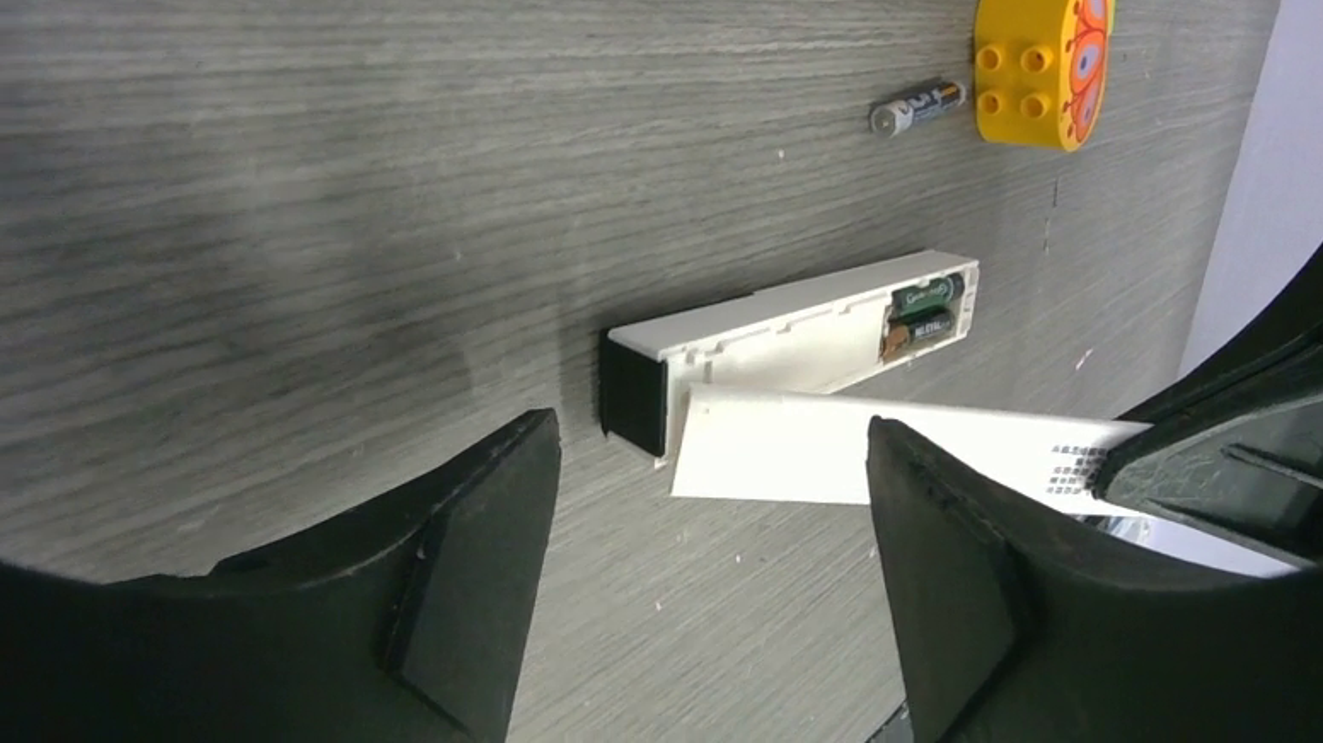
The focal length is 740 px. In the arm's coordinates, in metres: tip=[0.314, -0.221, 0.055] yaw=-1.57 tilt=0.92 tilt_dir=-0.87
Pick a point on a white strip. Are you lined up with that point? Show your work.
White strip: at (774, 445)
Where the gripper would land if lowered straight down: (635, 394)
Error right in the image ≈ 0.026 m
Error up in the image ≈ -0.015 m
Image right, in the arm's axes = (cos(yaw), sin(yaw)) = (cos(-1.57), sin(-1.57)) = (0.001, -1.000)
Image up, in the arm's axes = (-sin(yaw), cos(yaw)) = (1.000, 0.001)
Move = error right * image right + error up * image up = 0.026 * (0.001, -1.000) + (-0.015) * (1.000, 0.001) = (-0.015, -0.026) m
New position = tip + move = (0.314, -0.221) + (-0.015, -0.026) = (0.299, -0.247) m
Length of the move = sqrt((-0.015)^2 + (-0.026)^2) = 0.030 m
Lined up (within 0.02 m)? 0.030 >= 0.02, so no
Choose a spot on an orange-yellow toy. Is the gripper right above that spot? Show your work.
Orange-yellow toy: at (1040, 23)
Where the gripper would land if lowered straight down: (635, 394)
Error right in the image ≈ 0.166 m
Error up in the image ≈ 0.086 m
Image right, in the arm's axes = (cos(yaw), sin(yaw)) = (cos(-1.57), sin(-1.57)) = (0.001, -1.000)
Image up, in the arm's axes = (-sin(yaw), cos(yaw)) = (1.000, 0.001)
Move = error right * image right + error up * image up = 0.166 * (0.001, -1.000) + 0.086 * (1.000, 0.001) = (0.086, -0.166) m
New position = tip + move = (0.314, -0.221) + (0.086, -0.166) = (0.400, -0.387) m
Length of the move = sqrt(0.086^2 + (-0.166)^2) = 0.187 m
Lined up (within 0.02 m)? 0.187 >= 0.02, so no
